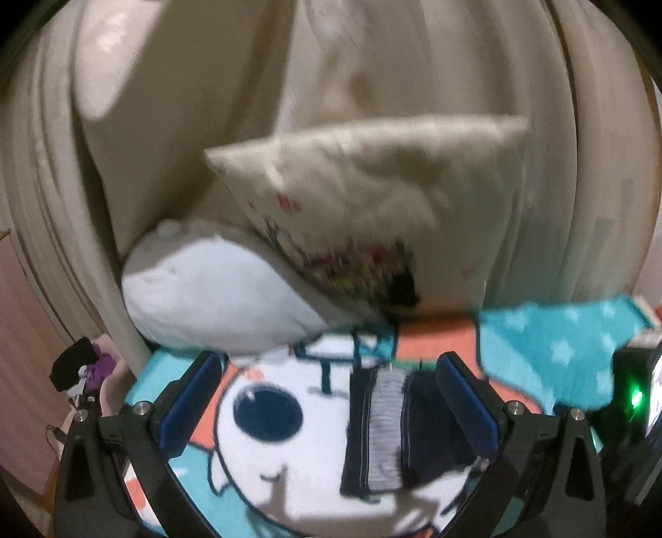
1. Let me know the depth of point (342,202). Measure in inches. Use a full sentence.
In camera coordinates, point (342,202) has a depth of 9.7 inches.
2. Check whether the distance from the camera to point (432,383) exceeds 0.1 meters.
Yes.
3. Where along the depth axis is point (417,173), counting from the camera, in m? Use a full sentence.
The distance between the lens and point (417,173) is 0.212 meters.
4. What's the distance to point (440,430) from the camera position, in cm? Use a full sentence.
Point (440,430) sits 19.5 centimeters from the camera.
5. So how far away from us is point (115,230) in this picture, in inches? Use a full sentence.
The camera sees point (115,230) at a depth of 12.7 inches.
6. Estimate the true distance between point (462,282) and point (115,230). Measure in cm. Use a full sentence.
The segment joining point (462,282) and point (115,230) has a length of 55.8 centimeters.
